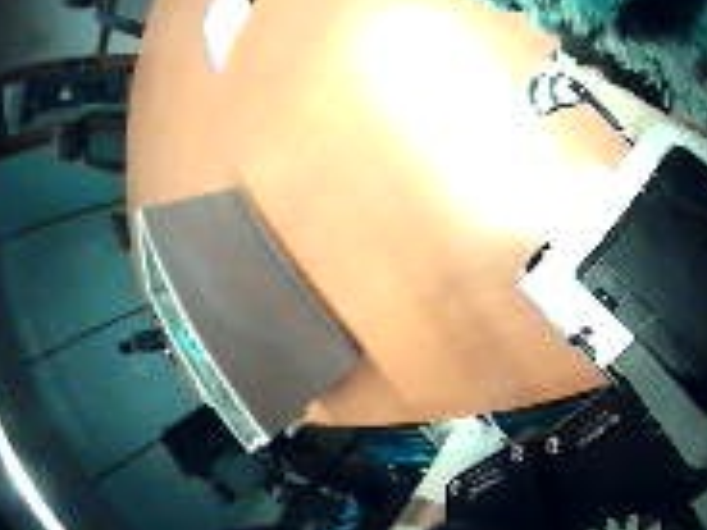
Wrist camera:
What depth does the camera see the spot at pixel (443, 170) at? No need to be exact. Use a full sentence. The camera's distance to the spot at pixel (443, 170) comes out to 9 inches.
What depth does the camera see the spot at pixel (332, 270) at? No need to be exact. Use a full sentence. The spot at pixel (332, 270) has a depth from the camera of 15 inches.
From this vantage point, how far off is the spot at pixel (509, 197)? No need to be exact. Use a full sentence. The z-distance from the camera to the spot at pixel (509, 197) is 8 inches.
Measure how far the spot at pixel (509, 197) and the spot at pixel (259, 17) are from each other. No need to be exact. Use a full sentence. The spot at pixel (259, 17) lies at a distance from the spot at pixel (509, 197) of about 17 inches.
